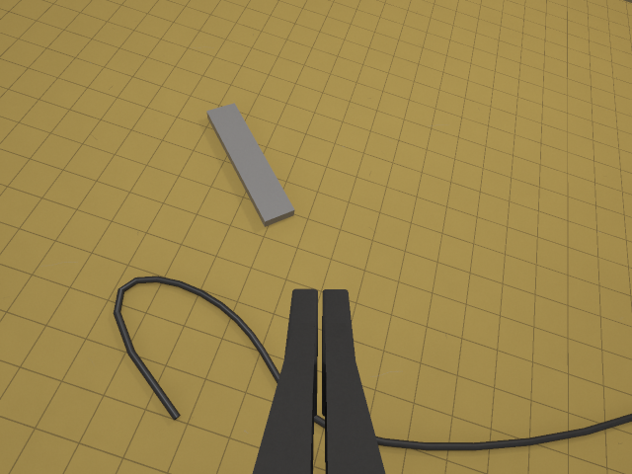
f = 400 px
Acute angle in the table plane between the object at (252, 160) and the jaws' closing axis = 61°
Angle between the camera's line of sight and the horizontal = 63°
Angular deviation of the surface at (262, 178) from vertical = 90°
